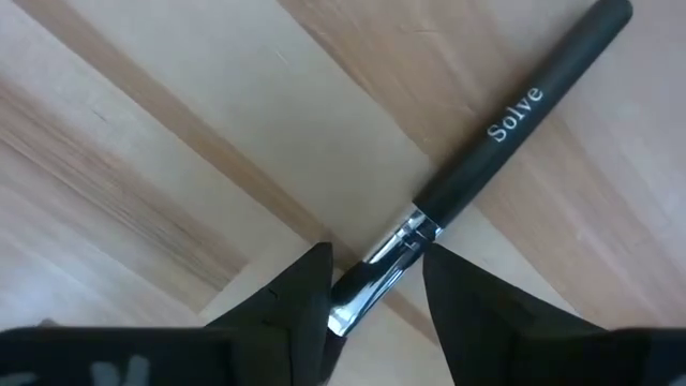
**Tell me the distance between the camera and point (405, 169). Answer in inches.**
3.9

**how far away is the dark-handled brush at (515, 118) from the camera in this shot
Answer in inches.**
3.6

**Where along the depth axis is point (405, 154), counting from the camera? Answer in inches.**
3.9

**How far into the scene is point (438, 150), counting from the camera? Answer in inches.**
3.9

